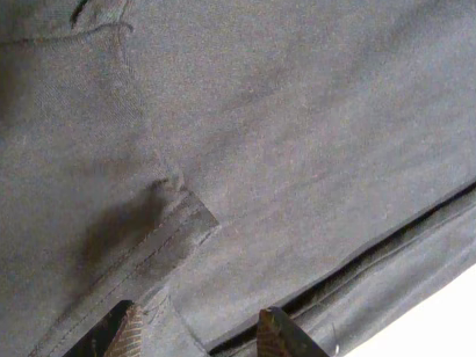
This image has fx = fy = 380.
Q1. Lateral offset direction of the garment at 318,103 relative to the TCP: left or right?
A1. Right

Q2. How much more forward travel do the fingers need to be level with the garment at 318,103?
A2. Roughly 104 mm

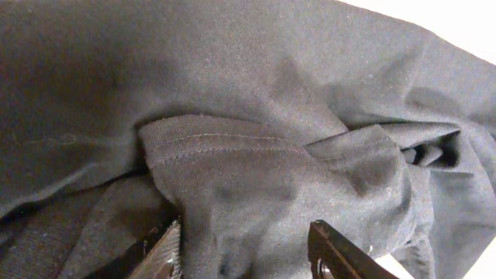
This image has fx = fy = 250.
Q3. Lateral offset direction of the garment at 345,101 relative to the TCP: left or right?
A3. Right

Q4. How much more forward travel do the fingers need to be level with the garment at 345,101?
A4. Roughly 93 mm

